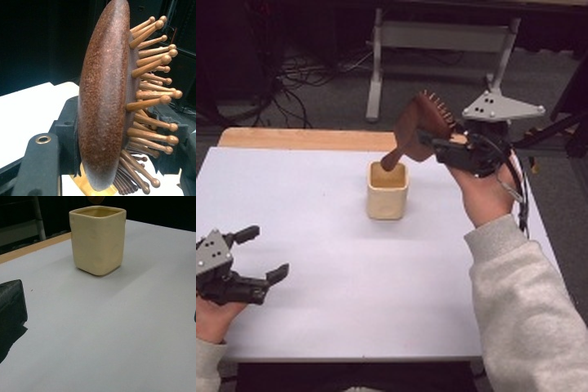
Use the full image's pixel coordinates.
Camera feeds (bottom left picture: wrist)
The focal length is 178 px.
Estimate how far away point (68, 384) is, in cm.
17.9
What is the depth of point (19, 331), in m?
0.078
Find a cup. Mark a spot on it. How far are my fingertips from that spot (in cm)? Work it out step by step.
Where the fingertips would meet: pixel (106, 286), depth ≈ 10.8 cm
Cup: pixel (98, 241), depth ≈ 29.7 cm
Forward = object depth - fingertip depth = 29.7 - 10.8 = 18.9 cm
Right of the fingertips ≈ -0.4 cm
Down from the fingertips ≈ -8.4 cm
Total distance = √(forward² + right² + down²) = √(18.9² + (-0.4)² + (-8.4)²) = 20.7 cm
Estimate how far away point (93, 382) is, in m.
0.180
